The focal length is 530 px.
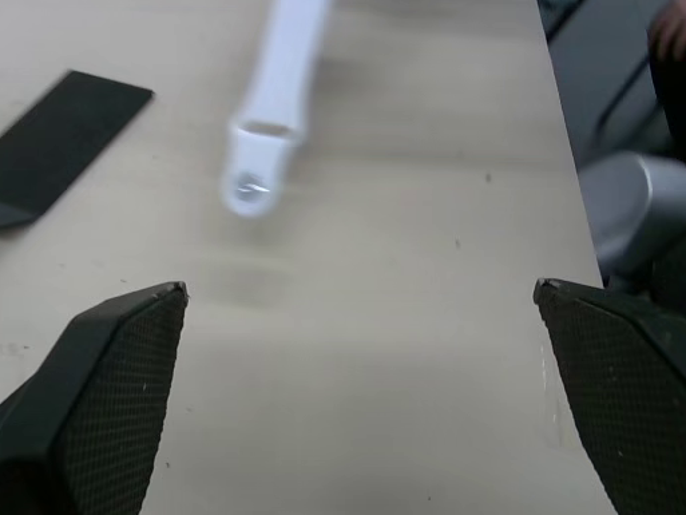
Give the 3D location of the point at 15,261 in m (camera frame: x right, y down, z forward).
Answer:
(-0.138, 0.002, 0.216)

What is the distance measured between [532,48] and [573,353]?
27.9 centimetres

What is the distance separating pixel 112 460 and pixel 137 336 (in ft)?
0.06

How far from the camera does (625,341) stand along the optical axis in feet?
0.25

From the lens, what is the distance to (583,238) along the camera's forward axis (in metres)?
0.23

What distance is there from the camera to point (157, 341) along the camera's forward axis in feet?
0.28

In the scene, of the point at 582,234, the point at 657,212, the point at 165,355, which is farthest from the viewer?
the point at 657,212

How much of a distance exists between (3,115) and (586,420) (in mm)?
308

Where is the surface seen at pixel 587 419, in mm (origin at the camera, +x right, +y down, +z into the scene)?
(39, 26, 85)

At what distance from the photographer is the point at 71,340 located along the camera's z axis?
6.9cm

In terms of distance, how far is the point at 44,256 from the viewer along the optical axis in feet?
0.72

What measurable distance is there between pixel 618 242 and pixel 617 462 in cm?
36.7

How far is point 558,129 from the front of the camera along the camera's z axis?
277mm

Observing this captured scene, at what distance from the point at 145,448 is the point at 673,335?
76mm

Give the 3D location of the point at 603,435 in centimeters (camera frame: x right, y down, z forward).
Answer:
(3.9, 2.7, 8.1)

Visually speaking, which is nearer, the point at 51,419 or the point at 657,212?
the point at 51,419

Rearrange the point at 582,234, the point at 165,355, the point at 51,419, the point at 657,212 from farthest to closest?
the point at 657,212 → the point at 582,234 → the point at 165,355 → the point at 51,419

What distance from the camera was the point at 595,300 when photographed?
0.09 m

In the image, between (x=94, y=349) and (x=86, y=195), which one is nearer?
(x=94, y=349)

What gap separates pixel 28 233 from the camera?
225mm

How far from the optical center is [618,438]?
0.253 ft

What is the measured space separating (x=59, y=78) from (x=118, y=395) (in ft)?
0.94

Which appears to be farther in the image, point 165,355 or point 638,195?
point 638,195
